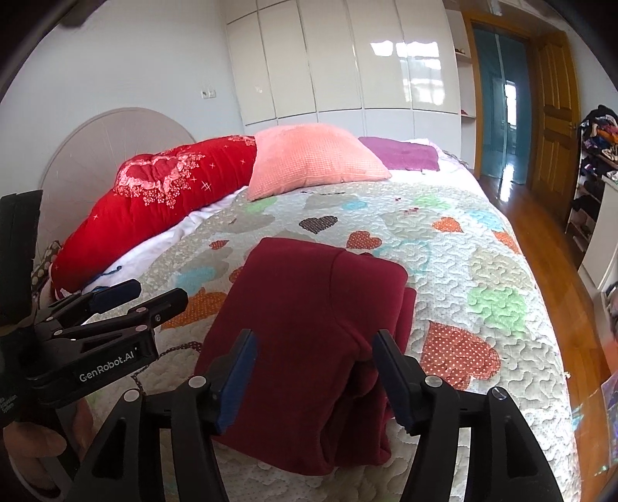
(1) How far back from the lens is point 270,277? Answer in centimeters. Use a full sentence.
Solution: The depth of point 270,277 is 26.1 cm.
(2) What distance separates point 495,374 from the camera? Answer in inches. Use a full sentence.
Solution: Point 495,374 has a depth from the camera of 6.6 in.
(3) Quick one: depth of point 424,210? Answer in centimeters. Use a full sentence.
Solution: Along the camera's viewing axis, point 424,210 is 43.9 cm out.
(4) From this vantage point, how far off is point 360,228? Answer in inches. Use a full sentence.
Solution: The z-distance from the camera to point 360,228 is 17.0 in.
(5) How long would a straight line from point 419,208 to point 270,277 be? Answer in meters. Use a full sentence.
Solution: The actual distance between point 419,208 and point 270,277 is close to 0.355 m.
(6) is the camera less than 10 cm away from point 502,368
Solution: no
